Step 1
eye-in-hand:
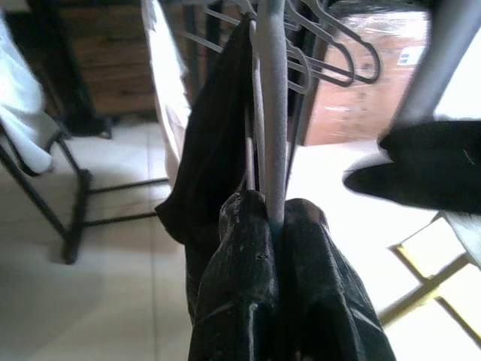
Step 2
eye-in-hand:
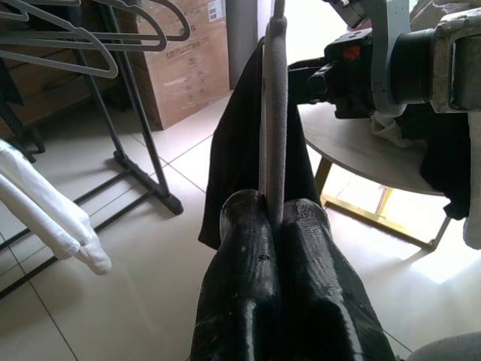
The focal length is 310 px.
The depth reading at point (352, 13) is 19.2 centimeters.
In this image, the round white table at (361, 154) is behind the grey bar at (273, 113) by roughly 45.4 centimeters.
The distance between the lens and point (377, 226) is 95.9 centimeters.
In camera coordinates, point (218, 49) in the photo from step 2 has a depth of 115.2 centimeters.
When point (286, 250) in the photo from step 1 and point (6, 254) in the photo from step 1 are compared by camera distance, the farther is point (6, 254) in the photo from step 1.
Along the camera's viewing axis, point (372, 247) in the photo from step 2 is 90.8 centimeters out.
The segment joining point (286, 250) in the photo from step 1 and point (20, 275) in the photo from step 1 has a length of 105.7 centimeters.
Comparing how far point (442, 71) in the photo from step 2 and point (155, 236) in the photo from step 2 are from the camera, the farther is point (155, 236) in the photo from step 2.
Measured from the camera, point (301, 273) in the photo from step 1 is 6.2 centimeters away.
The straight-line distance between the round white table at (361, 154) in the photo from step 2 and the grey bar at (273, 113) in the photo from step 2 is 50.0 centimeters.
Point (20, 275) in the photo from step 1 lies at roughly 86.7 centimeters from the camera.
